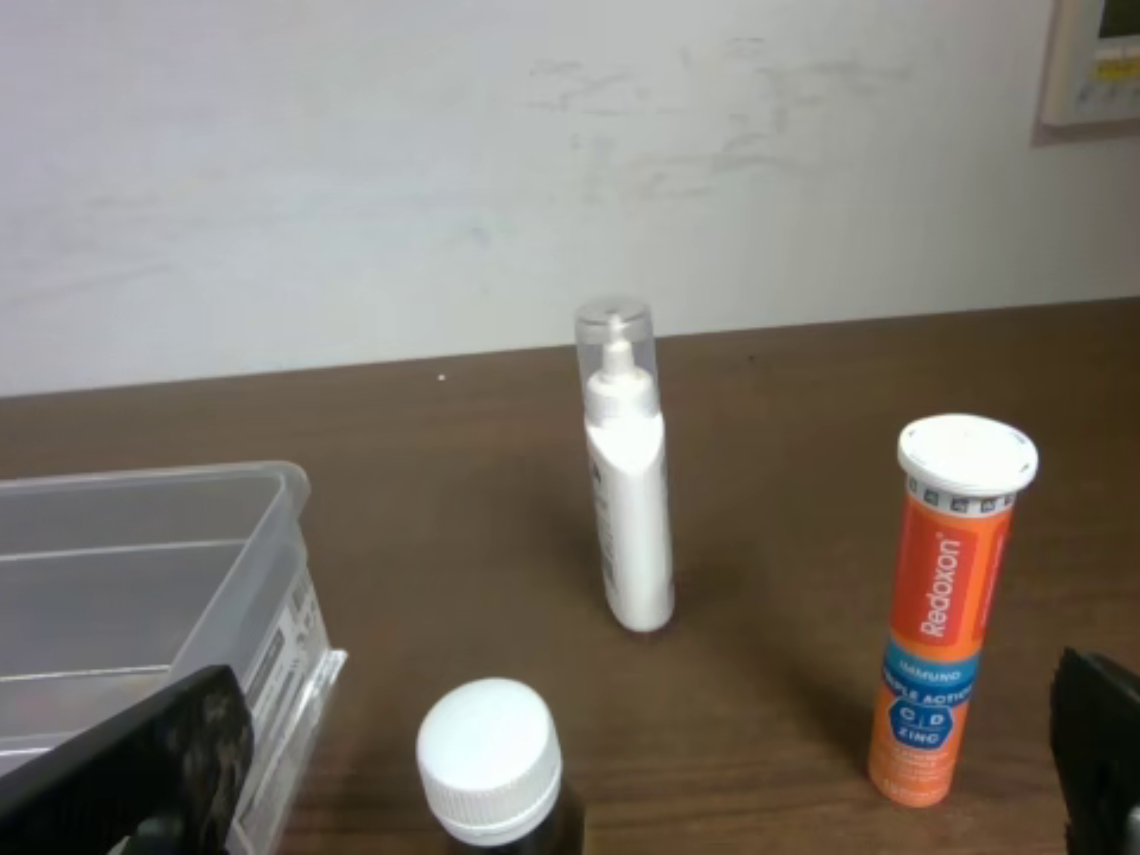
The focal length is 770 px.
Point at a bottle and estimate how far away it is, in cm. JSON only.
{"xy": [616, 355], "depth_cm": 29.5}
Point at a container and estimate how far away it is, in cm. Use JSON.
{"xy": [965, 454], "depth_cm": 20.3}
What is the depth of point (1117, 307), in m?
0.62
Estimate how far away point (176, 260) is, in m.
0.59
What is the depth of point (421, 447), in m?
0.50
